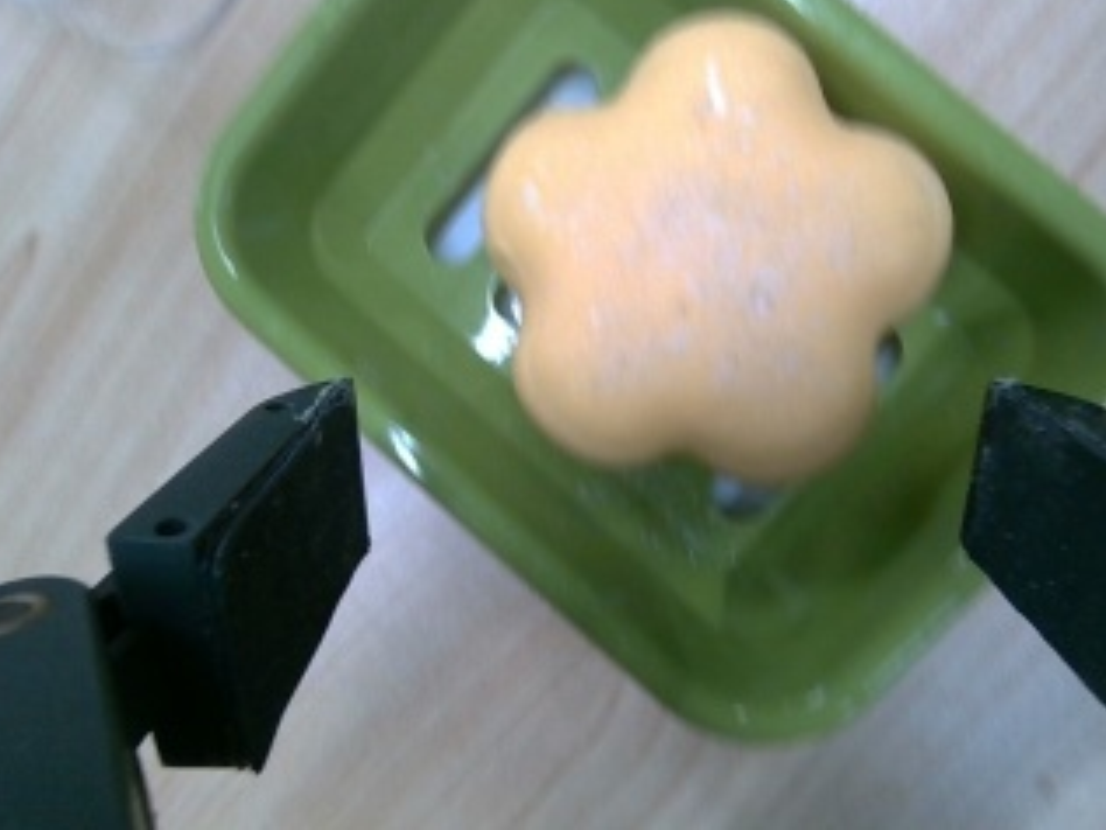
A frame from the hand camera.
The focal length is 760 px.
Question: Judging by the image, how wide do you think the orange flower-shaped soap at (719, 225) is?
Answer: 2.3 inches

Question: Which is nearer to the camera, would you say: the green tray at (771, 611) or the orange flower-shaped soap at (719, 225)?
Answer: The orange flower-shaped soap

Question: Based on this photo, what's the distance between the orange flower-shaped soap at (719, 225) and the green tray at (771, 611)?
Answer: 2.6 inches

